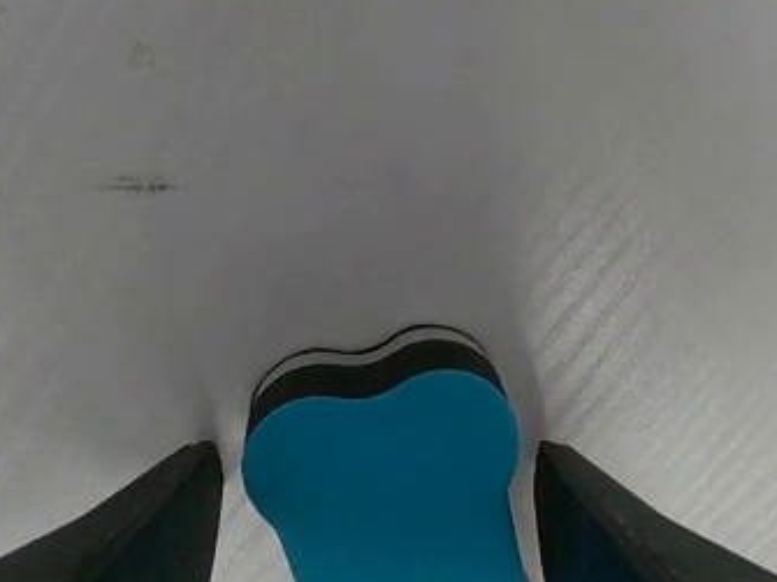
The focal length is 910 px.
Measured sideways from the fingers, the position of the eraser near x=402, y=553 is 5 mm right.
